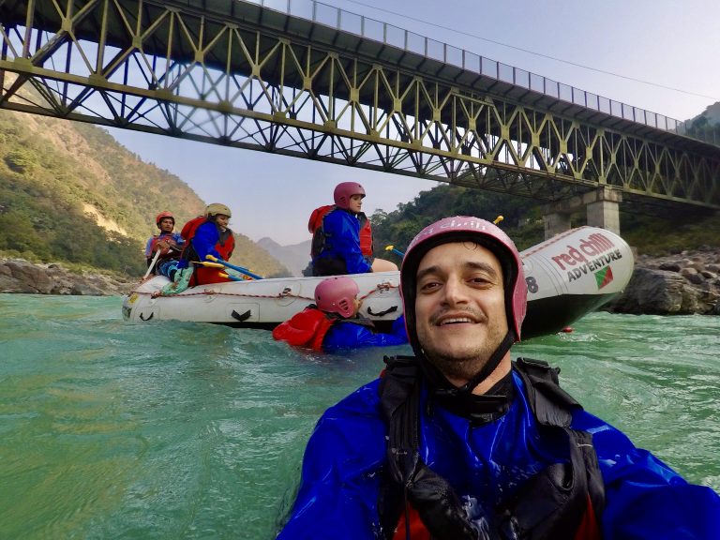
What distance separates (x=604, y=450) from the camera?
3.82 ft

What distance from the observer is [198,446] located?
82.1 inches

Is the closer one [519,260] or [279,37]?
[519,260]

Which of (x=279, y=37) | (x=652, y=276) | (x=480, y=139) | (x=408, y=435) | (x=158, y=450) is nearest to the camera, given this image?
(x=408, y=435)

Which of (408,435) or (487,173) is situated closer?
(408,435)

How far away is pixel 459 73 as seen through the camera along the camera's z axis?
1662 cm

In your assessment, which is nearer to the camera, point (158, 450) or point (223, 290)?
point (158, 450)

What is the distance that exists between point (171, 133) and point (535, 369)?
1417 centimetres

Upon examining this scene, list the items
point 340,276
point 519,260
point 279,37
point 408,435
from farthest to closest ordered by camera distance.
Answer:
point 279,37, point 340,276, point 519,260, point 408,435

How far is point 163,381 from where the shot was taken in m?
3.24

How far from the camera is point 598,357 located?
4.44 m

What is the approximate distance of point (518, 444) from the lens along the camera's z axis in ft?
4.14

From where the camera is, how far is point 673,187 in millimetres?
22672

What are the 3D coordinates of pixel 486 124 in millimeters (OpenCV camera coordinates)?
(6206, -7175, 19297)

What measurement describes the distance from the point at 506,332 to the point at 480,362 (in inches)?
6.7

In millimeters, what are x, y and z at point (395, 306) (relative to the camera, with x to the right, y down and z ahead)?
(443, 455, 4938)

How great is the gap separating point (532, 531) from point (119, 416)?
241 centimetres

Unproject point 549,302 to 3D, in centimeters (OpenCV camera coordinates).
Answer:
(223, 38, 460)

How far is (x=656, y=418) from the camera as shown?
8.18ft

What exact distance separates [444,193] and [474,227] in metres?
40.6

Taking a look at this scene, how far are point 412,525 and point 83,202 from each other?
65.8 m

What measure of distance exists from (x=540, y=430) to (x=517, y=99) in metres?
20.2

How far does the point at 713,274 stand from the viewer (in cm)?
1181
